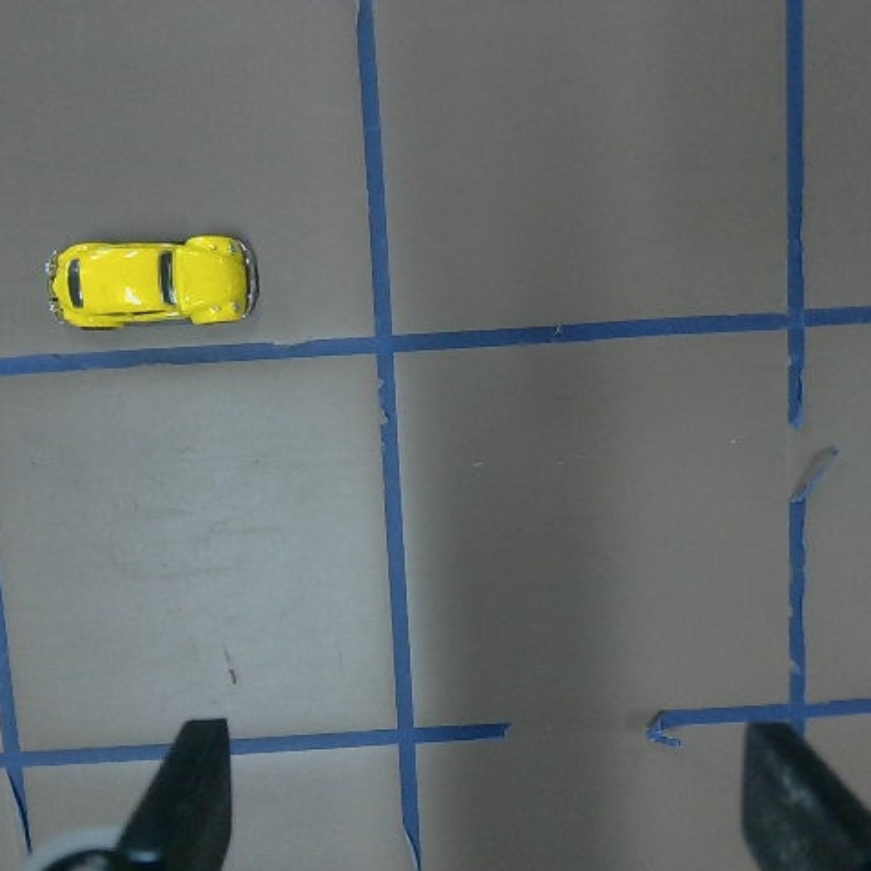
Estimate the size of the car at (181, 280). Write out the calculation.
Actual size ≈ 11.1 cm
Edge pixels: (50, 287), (257, 277)
Apparent size = √((257 − 50)² + (287 − 277)²) = 207 px
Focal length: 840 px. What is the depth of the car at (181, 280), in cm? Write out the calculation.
Distance = focal length × actual size / apparent size = 840 × 11.1 / 207 = 45.0 cm
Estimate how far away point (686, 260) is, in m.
0.486
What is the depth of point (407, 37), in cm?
47.0
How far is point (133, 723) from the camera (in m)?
0.513
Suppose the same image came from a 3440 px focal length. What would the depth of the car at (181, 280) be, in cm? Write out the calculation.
Distance = focal length × actual size / apparent size = 3440 × 11.1 / 207 = 184.5 cm
